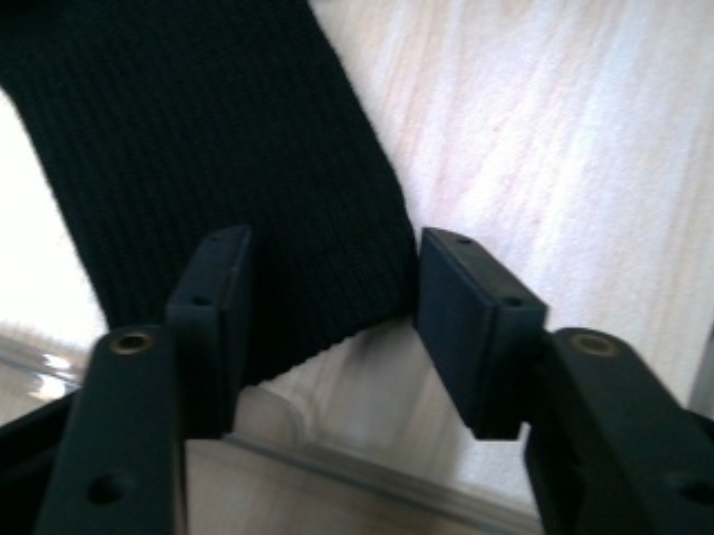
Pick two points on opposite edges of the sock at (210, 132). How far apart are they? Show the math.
Actual size ≈ 7.5 cm
Edges: (63, 214), (338, 61)
Size in pixels = √((338 - 63)² + (214 - 61)²) = 315 px
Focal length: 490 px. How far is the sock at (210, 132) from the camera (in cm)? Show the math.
Depth = focal length × actual size / size in pixels = 490 × 7.5 / 315 = 11.7 cm
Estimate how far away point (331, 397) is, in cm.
11.1
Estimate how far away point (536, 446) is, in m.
0.07
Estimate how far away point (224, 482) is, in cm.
11.1
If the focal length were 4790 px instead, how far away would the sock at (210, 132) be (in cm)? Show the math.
Depth = focal length × actual size / size in pixels = 4790 × 7.5 / 315 = 114.0 cm
